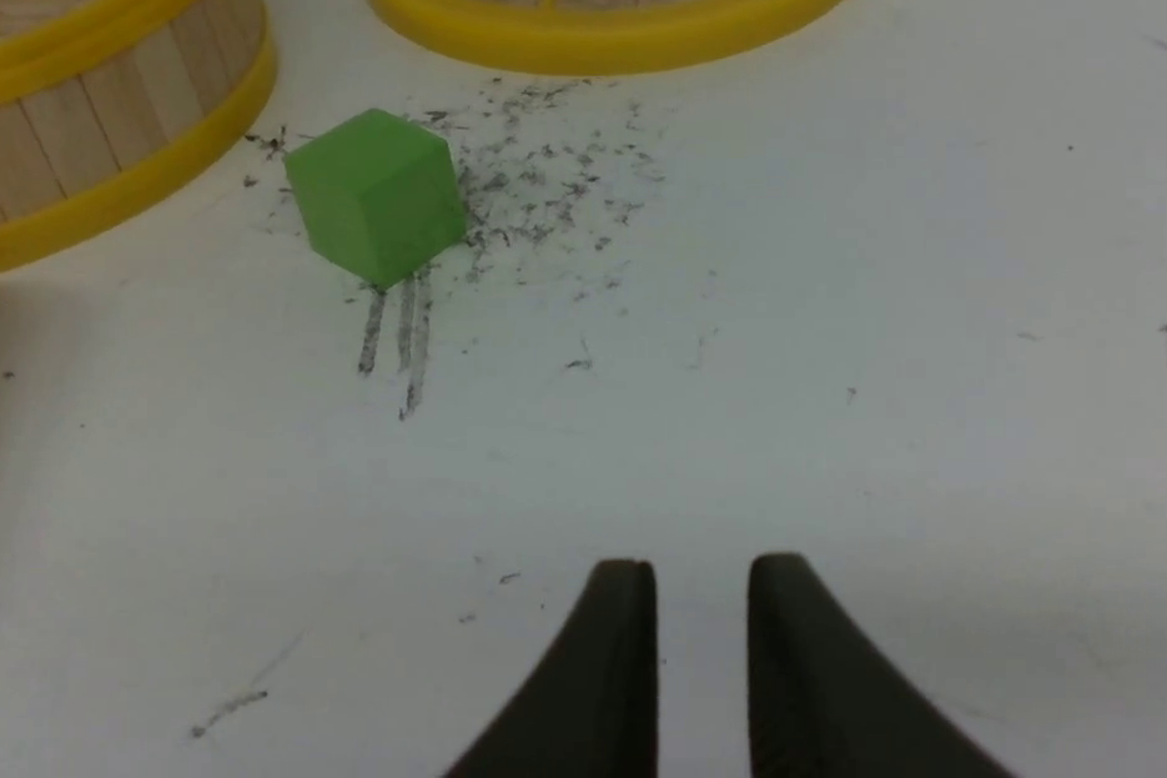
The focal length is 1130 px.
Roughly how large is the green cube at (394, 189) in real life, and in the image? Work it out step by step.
True size: about 5.0 cm
Opposite edges: (307, 236), (450, 160)
Apparent size = sqrt((450 - 307)^2 + (236 - 160)^2) = 162 px
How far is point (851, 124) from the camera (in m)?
0.383
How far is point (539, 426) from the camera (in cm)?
29.2
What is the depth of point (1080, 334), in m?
0.303
